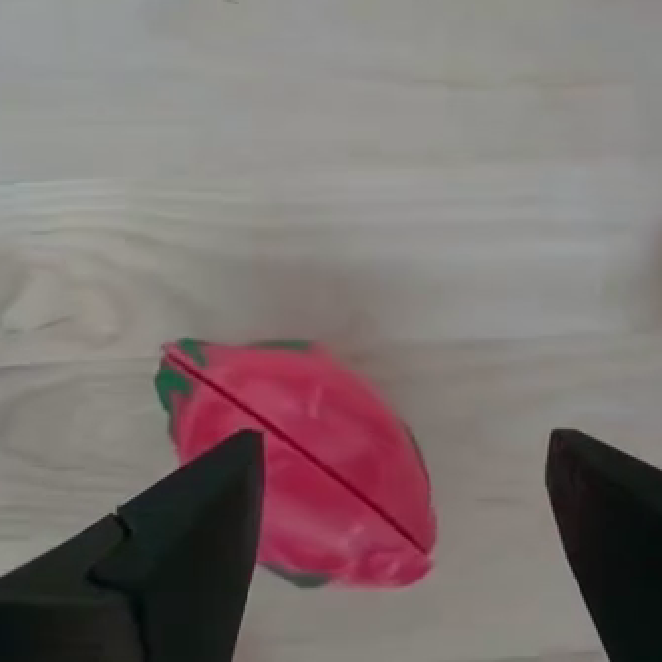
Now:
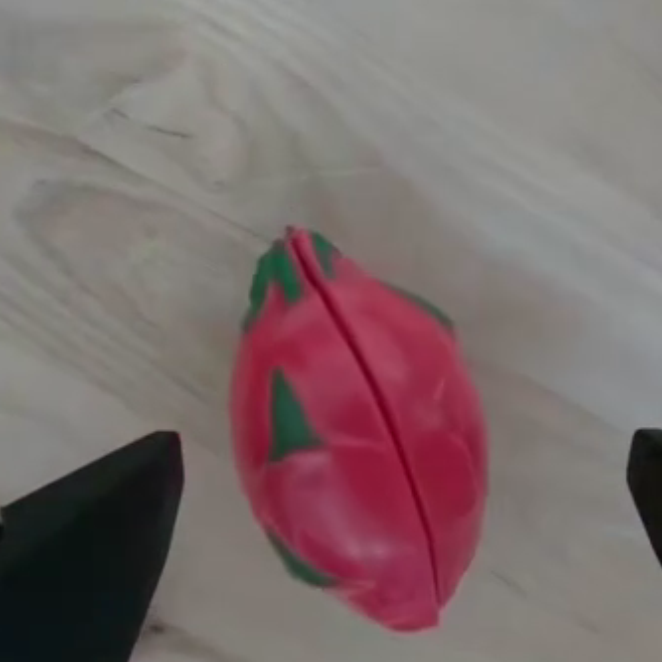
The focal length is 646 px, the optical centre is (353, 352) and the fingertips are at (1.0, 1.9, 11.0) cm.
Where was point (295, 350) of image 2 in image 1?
[206, 430]
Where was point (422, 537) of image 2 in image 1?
[365, 506]
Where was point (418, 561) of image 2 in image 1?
[379, 526]
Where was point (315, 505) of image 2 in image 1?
[277, 526]
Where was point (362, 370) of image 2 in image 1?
[256, 418]
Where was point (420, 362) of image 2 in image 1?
[300, 387]
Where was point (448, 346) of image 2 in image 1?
[317, 361]
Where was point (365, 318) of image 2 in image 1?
[245, 379]
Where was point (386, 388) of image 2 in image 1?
[278, 421]
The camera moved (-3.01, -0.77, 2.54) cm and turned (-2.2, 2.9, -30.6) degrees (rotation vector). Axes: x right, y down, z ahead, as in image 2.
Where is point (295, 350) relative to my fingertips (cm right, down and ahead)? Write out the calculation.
In image 1: (206, 430)
Lens distortion: small
With the camera's turn undone = (206, 430) rotated by (2.2, -2.9, 30.6) degrees = (160, 312)
Shift in x = 160 − 295 = -135 px
Pixels from centre = 160 − 353 = -193 px
Depth = (focal length × move right − pixels from centre × move ahead) / shift = (646 × (-3.01) − (-193) × 2.54) / (-135) = (-1944.46 − (-490.22)) / (-135) = -1454.24 / (-135) = 10.8 cm
Right of the camera = (x − centre x) × depth / focal length = (295 − 353) × 10.8 / 646 = -1.0 cm
Down from the camera = (y − centre y) × depth / focal length = (350 − 352) × 10.8 / 646 = 0.0 cm
From the fingertips = (right, down, depth) − fingertips = (-1.0, 0.0, 10.8) − (1.0, 1.9, 11.0) = (-2.0, -1.9, -0.2) cm
Between the fingers? no
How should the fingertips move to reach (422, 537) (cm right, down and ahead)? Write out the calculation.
In image 1: (365, 506)
Lens distortion: small
With the camera's turn undone = (365, 506) rotated by (2.2, -2.9, 30.6) degrees = (261, 458)
Shift in x = 261 − 422 = -161 px
Pixels from centre = 261 − 353 = -92 px
Depth = (focal length × move right − pixels from centre × move ahead) / shift = (646 × (-3.01) − (-92) × 2.54) / (-161) = (-1944.46 − (-233.68)) / (-161) = -1710.78 / (-161) = 10.6 cm
Right of the camera = (x − centre x) × depth / focal length = (422 − 353) × 10.6 / 646 = 1.1 cm
Down from the camera = (y − centre y) × depth / focal length = (537 − 352) × 10.6 / 646 = 3.0 cm
From the fingertips = (right, down, depth) − fingertips = (1.1, 3.0, 10.6) − (1.0, 1.9, 11.0) = (0.1, 1.1, -0.4) cm
Between the fingers? yes
